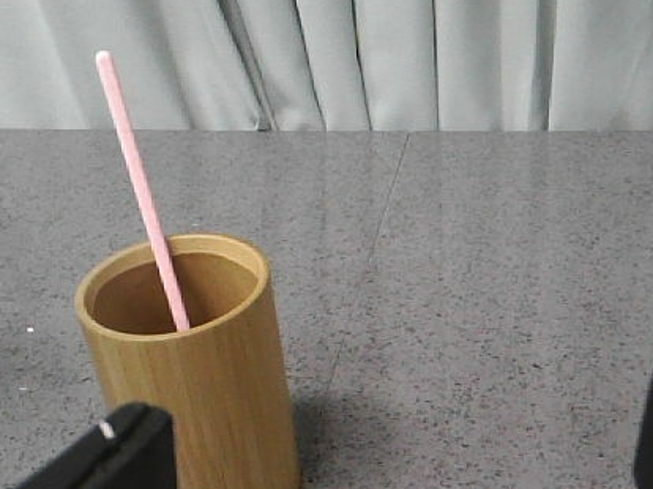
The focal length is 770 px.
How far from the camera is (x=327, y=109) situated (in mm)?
800

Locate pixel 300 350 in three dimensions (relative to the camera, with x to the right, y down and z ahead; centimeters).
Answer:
(-1.6, 6.8, 50.1)

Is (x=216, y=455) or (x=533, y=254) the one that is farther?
(x=533, y=254)

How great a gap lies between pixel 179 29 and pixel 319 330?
1.401 feet

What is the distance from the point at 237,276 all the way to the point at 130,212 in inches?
13.75

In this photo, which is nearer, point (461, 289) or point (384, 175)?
point (461, 289)

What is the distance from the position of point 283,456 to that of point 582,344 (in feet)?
0.691

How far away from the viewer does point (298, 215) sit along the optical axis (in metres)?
0.657

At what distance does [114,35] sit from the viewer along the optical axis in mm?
808

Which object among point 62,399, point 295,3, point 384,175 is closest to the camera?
point 62,399

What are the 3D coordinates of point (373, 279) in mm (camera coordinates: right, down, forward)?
(34, 26, 564)

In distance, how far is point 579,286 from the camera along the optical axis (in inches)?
20.83

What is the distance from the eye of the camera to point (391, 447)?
0.420 metres

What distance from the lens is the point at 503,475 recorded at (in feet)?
1.293

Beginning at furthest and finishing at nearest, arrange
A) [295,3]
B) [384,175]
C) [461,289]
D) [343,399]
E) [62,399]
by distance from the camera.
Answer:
[295,3]
[384,175]
[461,289]
[62,399]
[343,399]

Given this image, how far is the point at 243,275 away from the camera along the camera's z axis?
36.5cm

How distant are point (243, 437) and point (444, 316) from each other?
20.8 centimetres

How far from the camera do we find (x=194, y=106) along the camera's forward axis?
0.845 metres

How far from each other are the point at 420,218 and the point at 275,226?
0.120 m

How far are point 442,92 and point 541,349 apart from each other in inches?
14.20

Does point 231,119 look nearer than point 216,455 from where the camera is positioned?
No

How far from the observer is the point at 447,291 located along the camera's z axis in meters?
0.540

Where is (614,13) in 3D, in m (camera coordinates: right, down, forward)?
(0.263, -0.211, 0.696)
